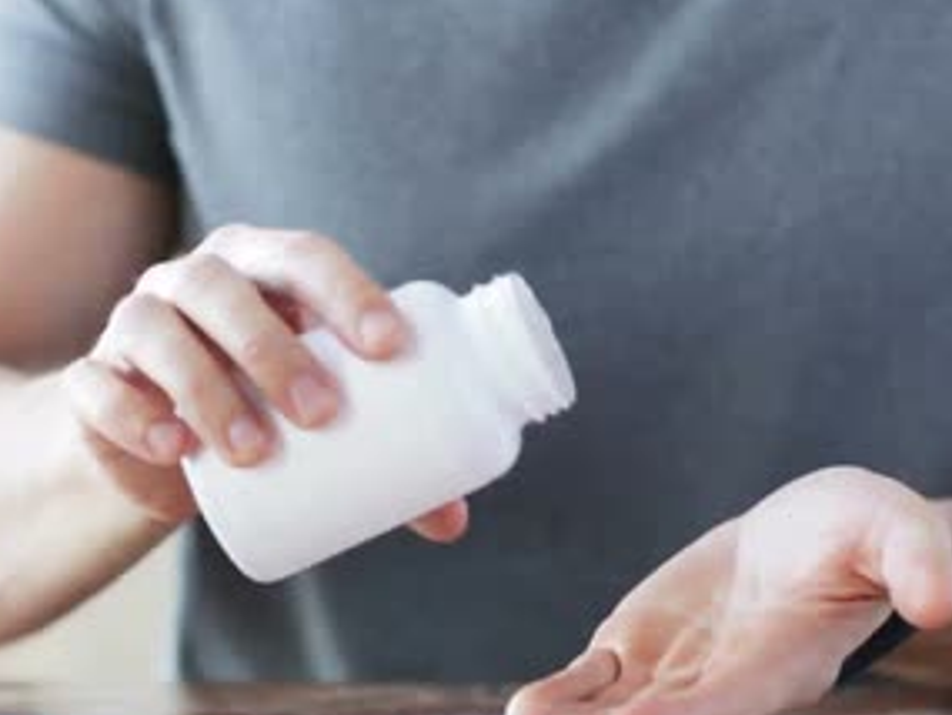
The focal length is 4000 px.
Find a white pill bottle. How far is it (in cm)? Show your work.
Pixel: (392, 429)
Endpoints: (222, 546), (549, 322)
Size in the image = √((549 - 222)² + (546 - 322)²) = 396 px
Actual size ≈ 11.5 cm
Depth = focal length × actual size / size in the image = 4000 × 11.5 / 396 = 116.2 cm
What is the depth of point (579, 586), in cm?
157.4
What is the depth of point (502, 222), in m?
1.558
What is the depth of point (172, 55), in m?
1.589
